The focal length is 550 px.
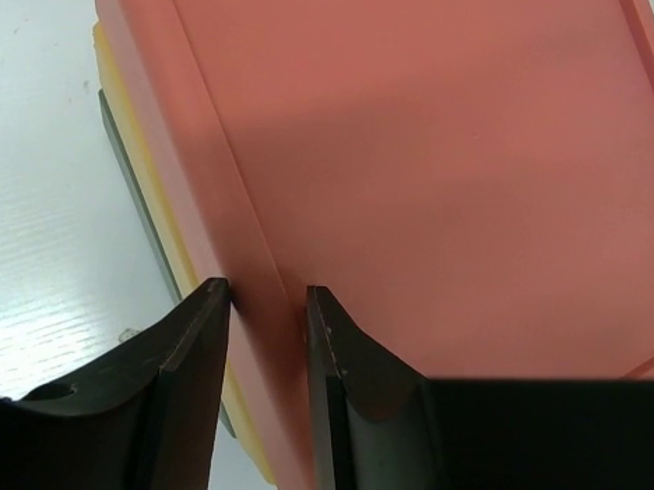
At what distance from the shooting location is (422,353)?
0.533 ft

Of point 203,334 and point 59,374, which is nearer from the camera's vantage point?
point 203,334

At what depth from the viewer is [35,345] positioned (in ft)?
1.040

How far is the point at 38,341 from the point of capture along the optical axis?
318mm

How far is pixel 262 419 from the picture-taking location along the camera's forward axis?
0.164 metres

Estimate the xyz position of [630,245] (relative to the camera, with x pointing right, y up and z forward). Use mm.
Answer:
(103, 0, 193)

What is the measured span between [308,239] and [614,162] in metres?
0.114

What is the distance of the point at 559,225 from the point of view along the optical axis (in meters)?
0.183

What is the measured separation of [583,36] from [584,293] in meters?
0.087

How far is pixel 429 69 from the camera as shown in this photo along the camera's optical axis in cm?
16.8

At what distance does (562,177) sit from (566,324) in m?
0.048

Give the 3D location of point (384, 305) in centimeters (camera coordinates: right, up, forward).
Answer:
(1.6, -1.7, 15.9)

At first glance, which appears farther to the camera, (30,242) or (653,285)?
(30,242)

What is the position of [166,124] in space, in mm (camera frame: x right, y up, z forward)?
(-41, 31, 139)

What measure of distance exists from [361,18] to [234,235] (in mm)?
75

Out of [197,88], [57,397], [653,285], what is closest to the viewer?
[57,397]

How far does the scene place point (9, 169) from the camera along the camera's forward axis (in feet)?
1.045

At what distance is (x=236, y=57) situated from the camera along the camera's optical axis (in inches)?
5.76

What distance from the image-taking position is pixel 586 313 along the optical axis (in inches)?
7.26

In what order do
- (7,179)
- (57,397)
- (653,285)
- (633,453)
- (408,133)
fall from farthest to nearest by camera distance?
(7,179)
(653,285)
(408,133)
(57,397)
(633,453)

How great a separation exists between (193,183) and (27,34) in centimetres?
27.0

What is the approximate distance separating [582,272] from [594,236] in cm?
1.3

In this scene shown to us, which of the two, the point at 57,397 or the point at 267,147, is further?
the point at 267,147
